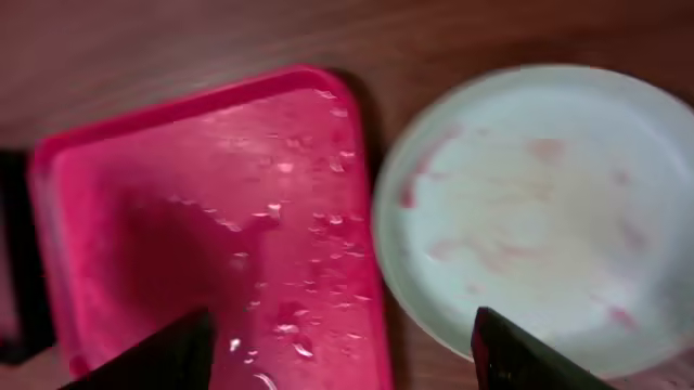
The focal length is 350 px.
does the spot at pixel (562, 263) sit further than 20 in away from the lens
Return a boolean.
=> False
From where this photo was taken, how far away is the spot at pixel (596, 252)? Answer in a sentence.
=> I'd say 8.4 in.
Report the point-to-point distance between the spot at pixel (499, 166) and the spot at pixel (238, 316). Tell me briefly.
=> Roughly 9.8 in in a straight line.
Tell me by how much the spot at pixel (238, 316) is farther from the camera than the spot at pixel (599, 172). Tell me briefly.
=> Around 4.2 in, I think.
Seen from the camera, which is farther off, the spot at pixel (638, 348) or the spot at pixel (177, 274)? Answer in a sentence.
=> That would be the spot at pixel (177, 274).
